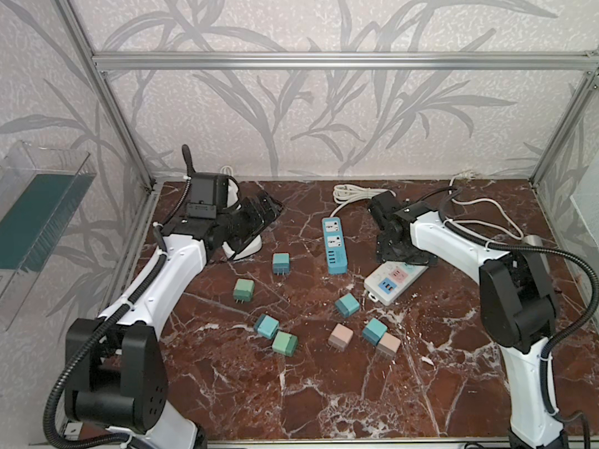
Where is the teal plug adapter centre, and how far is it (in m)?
(348, 304), 0.959 m
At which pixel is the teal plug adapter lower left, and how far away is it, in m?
(267, 326), 0.925 m
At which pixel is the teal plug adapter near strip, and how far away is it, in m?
(281, 263), 1.031 m
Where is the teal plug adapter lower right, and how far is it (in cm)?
(375, 329), 91.8 cm
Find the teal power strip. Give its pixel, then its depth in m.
(333, 237), 1.073 m
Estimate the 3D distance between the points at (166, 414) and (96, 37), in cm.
83.6
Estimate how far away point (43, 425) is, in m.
0.401
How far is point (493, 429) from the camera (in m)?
0.823
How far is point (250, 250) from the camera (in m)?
1.069
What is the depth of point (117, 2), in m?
0.886
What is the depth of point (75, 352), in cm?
44.9
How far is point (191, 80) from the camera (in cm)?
103.0
